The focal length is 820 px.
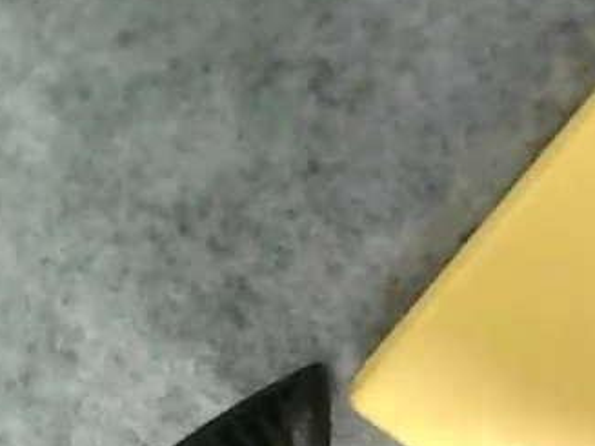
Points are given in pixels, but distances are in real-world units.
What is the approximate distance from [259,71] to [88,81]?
0.074 ft

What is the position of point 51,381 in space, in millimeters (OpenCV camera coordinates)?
(-36, 24, 126)

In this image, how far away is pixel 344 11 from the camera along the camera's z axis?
0.100 meters

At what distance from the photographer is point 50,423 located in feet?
0.422

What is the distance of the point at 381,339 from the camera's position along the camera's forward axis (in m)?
0.112

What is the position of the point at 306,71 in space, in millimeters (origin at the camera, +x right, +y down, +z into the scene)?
(1, -19, 104)

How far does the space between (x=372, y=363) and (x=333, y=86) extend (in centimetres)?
3.6

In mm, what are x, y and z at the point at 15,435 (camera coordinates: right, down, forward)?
(-43, 33, 131)

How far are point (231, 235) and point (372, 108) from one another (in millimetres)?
26

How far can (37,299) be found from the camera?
12.2 cm

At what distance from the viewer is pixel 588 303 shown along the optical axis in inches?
3.85

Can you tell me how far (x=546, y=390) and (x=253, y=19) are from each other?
59 mm

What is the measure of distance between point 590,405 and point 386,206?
37 mm

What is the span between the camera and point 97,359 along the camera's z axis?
4.86 inches

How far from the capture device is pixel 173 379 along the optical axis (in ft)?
0.399

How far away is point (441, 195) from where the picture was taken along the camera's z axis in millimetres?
104

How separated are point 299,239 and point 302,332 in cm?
1.4

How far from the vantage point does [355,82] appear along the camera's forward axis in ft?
0.336
